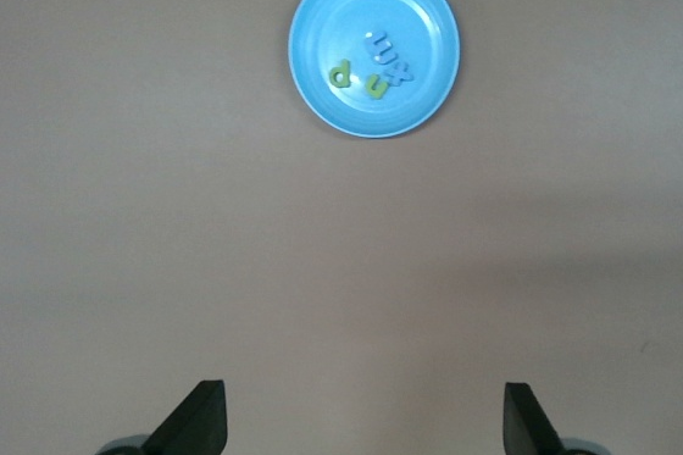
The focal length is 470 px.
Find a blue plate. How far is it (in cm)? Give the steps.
Location: (375, 43)
Edge pixels: (289, 48), (459, 48)
Apparent span = 459 - 289 = 170 px
Actual span ≈ 19.9 cm
Depth = focal length × actual span / apparent span = 470 × 19.9 / 170 = 55.0 cm
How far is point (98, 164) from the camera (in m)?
0.601
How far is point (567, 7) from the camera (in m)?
0.563
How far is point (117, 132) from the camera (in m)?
0.594
